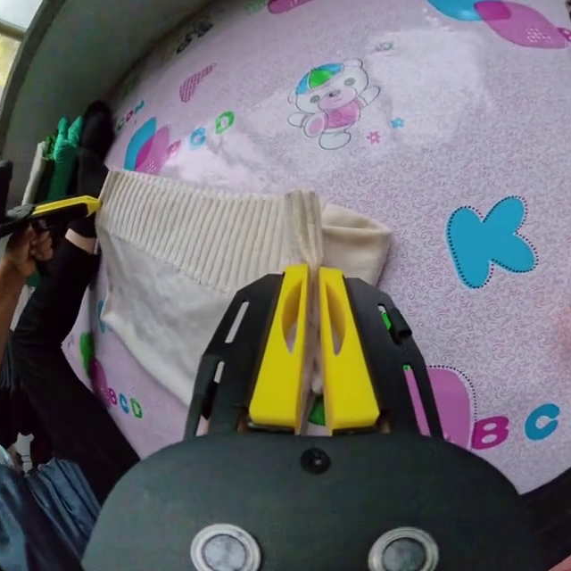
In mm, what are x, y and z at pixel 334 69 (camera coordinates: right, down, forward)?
(50, -252, 220)

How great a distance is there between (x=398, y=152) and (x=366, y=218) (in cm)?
7.4

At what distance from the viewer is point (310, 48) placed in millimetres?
235

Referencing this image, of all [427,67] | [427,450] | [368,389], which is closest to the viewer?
[427,450]

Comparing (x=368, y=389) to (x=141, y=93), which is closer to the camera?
(x=368, y=389)

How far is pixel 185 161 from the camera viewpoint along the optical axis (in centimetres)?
33.2

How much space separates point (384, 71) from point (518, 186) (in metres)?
0.185

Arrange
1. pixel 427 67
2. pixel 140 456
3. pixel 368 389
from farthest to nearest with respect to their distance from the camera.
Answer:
pixel 140 456
pixel 427 67
pixel 368 389

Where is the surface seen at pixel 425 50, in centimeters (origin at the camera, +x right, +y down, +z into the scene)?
(14.7, -25.8, 16.8)

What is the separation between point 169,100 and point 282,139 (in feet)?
1.068

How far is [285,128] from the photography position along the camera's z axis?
0.249m

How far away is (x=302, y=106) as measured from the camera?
0.786 feet

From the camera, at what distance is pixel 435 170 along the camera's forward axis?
0.176 m

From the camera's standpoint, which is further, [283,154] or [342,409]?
[283,154]

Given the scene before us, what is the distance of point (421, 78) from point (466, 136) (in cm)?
8.3

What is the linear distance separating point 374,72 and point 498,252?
0.742 ft

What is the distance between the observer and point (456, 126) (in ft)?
0.536

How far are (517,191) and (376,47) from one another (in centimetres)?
22.9

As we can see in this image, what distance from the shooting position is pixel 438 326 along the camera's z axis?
0.582 feet

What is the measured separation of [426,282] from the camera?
18.3cm

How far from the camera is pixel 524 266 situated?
0.142 meters

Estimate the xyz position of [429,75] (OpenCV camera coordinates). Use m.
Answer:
(0.143, -0.215, 0.170)

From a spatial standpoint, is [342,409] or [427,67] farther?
[427,67]
